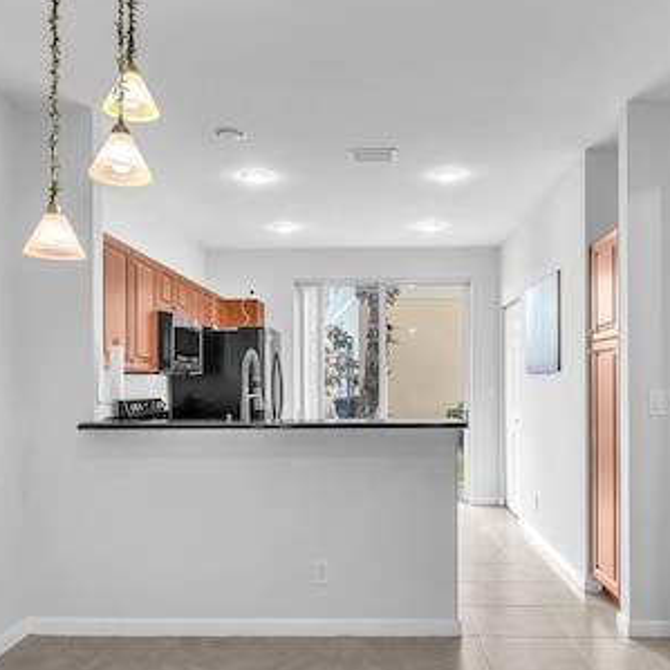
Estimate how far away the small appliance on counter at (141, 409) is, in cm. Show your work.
Edge pixels: (114, 409), (168, 410)
True size ≈ 29.3 cm
Size in the image = √((168 − 114)² + (410 − 409)²) = 54 px
Focal length ≈ 780 px
Depth = focal length × true size ÷ size in the image = 780 × 29.3 ÷ 54 = 423.2 cm
